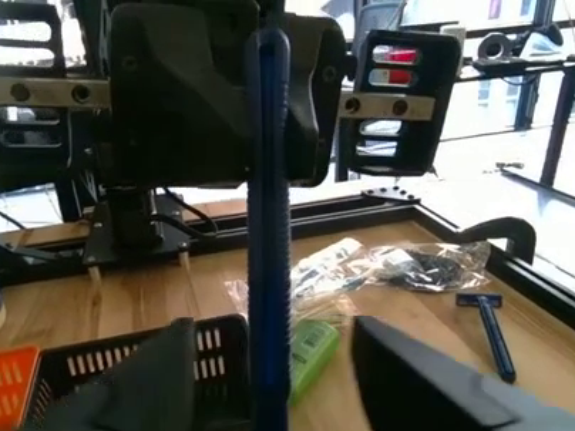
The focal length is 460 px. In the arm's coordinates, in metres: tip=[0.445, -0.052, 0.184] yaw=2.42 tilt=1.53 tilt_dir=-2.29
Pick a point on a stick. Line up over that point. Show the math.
Stick: at (269, 211)
Where the gripper would land: (282, 331)
Error right in the image ≈ -0.001 m
Error up in the image ≈ 0.001 m
Image right, in the arm's axes = (cos(yaw), sin(yaw)) = (cos(2.42), sin(2.42)) = (-0.751, 0.661)
Image up, in the arm's axes = (-sin(yaw), cos(yaw)) = (-0.661, -0.751)
Move = error right × image right + error up × image up = -0.001 × (-0.751, 0.661) + 0.001 × (-0.661, -0.751) = (0.000, -0.001) m
Goal = tip + move = (0.445, -0.052) + (0.000, -0.001) = (0.445, -0.053) m
Distance to move = √(0.000² + (-0.001)²) = 0.001 m
Lined up before the move (within 0.02 m)? 0.001 < 0.02, so yes
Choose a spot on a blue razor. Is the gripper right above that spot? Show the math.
Blue razor: at (496, 339)
Where the gripper would land: (282, 331)
Error right in the image ≈ 0.181 m
Error up in the image ≈ 0.219 m
Image right, in the arm's axes = (cos(yaw), sin(yaw)) = (cos(2.42), sin(2.42)) = (-0.751, 0.661)
Image up, in the arm's axes = (-sin(yaw), cos(yaw)) = (-0.661, -0.751)
Move = error right × image right + error up × image up = 0.181 × (-0.751, 0.661) + 0.219 × (-0.661, -0.751) = (-0.281, -0.045) m
Goal = tip + move = (0.445, -0.052) + (-0.281, -0.045) = (0.164, -0.097) m
Distance to move = √((-0.281)² + (-0.045)²) = 0.285 m
Lined up (within 0.02 m)? 0.285 ≥ 0.02, so no
